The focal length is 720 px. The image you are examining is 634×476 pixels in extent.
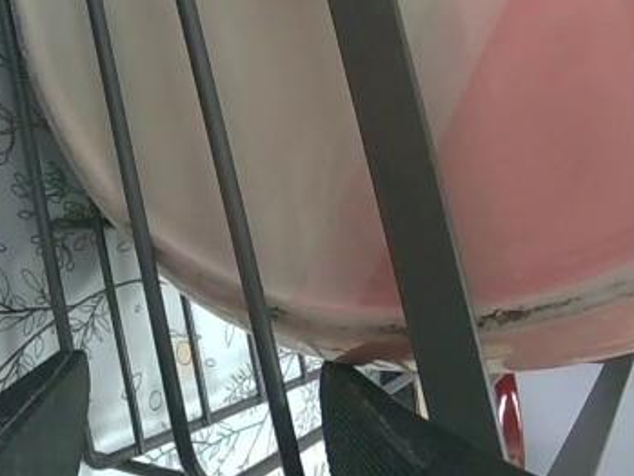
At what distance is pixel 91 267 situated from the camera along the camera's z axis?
7.83 inches

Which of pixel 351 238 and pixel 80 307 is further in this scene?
pixel 80 307

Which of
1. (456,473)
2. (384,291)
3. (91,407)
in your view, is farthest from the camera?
(91,407)

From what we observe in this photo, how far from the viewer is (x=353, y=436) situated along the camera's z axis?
114 mm

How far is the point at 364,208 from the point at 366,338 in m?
0.02

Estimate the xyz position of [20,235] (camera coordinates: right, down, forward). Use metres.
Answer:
(-0.077, -0.001, 0.178)

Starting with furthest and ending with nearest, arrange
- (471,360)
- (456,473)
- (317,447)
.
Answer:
(317,447) > (471,360) > (456,473)

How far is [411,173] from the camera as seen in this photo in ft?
0.35

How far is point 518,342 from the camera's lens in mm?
118

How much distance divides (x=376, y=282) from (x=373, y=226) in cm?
1.0

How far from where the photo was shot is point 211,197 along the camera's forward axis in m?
0.15

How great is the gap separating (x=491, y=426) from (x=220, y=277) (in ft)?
0.21

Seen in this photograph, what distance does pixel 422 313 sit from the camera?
110mm

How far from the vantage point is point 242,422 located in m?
0.25

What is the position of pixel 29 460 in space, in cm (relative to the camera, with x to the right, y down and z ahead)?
(-4.3, 3.3, 10.0)

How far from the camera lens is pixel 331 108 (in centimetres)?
13.6

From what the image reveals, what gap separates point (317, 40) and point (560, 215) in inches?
2.14

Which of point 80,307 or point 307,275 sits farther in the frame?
point 80,307

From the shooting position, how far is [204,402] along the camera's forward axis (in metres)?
0.23

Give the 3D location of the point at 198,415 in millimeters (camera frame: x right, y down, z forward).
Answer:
(-39, 58, 229)

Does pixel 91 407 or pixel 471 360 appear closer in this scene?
pixel 471 360

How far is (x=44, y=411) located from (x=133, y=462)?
0.08 meters

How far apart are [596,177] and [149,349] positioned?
0.474 feet
